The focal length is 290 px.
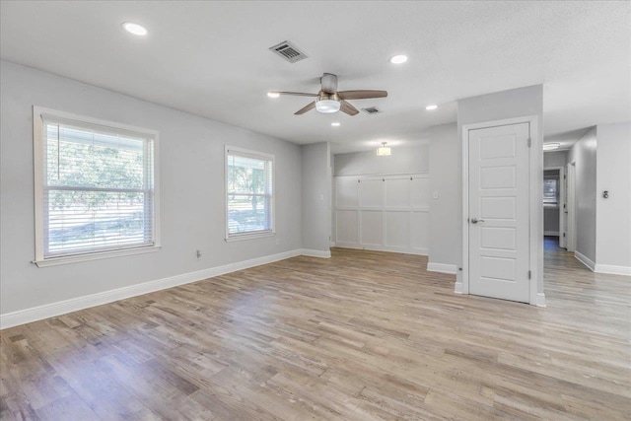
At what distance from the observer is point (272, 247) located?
6152mm

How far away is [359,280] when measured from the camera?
4.64 meters

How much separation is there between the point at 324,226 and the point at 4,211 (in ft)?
16.6

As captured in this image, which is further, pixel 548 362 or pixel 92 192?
pixel 92 192

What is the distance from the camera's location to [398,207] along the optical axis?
7.26 metres

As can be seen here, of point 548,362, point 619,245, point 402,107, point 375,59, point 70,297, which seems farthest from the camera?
point 619,245

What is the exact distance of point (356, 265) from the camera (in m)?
5.75

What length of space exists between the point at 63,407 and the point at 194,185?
10.9 feet

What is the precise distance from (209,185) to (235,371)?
11.2 ft

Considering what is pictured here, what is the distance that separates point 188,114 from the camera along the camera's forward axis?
4508mm

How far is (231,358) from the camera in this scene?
2.28m

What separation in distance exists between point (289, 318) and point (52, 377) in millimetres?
1892

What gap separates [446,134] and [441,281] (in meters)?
2.53

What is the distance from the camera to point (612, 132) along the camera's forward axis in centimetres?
502

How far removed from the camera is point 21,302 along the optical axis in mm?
2936

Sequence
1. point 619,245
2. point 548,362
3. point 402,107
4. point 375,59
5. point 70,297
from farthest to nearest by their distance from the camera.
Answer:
point 619,245
point 402,107
point 70,297
point 375,59
point 548,362

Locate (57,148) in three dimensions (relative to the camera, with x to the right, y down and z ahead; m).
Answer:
(-2.88, -0.69, 3.20)

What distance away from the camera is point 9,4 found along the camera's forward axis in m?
2.02

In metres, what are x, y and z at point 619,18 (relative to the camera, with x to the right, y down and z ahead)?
(2.27, -1.43, 2.13)

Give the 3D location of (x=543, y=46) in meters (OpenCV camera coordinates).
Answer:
(2.03, -1.45, 2.54)

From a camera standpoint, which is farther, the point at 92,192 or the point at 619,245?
the point at 619,245

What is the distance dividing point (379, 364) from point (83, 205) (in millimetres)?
3671

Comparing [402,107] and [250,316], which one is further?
[402,107]
